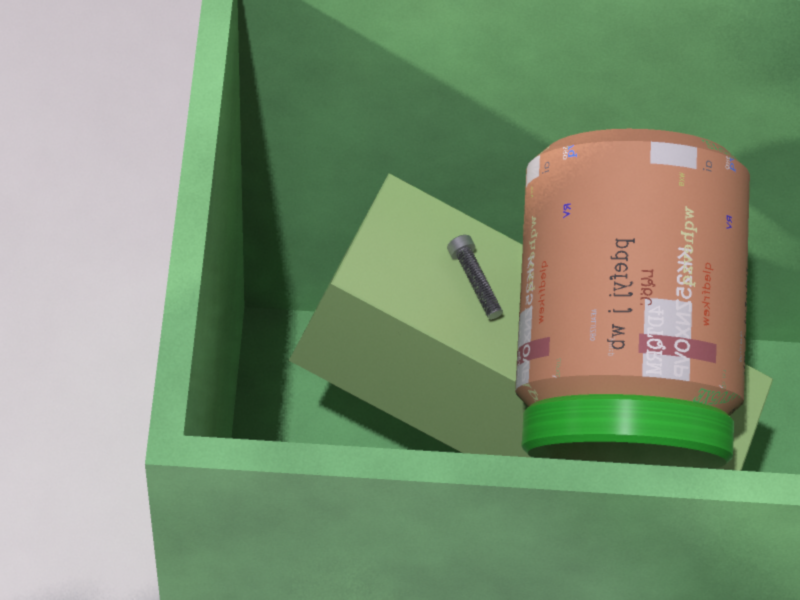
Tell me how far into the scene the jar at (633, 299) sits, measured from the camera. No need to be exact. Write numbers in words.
Sixty-five centimetres
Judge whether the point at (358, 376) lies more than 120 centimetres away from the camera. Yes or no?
No
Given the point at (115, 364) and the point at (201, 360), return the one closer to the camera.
The point at (201, 360)
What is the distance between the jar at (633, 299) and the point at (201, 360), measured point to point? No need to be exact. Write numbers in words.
Fourteen centimetres
